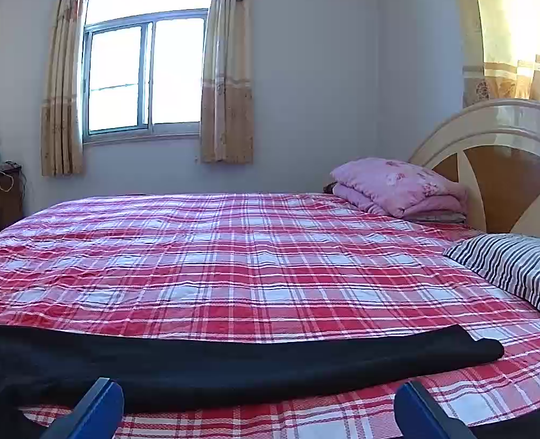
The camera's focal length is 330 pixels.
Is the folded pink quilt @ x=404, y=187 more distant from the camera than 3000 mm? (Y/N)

N

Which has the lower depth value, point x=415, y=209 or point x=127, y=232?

point x=127, y=232

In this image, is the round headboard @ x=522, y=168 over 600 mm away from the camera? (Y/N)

Y

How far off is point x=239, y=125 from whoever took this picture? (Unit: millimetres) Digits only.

2223

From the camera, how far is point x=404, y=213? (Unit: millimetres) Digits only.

1129

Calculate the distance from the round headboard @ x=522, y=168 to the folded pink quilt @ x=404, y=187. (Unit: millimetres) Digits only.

474

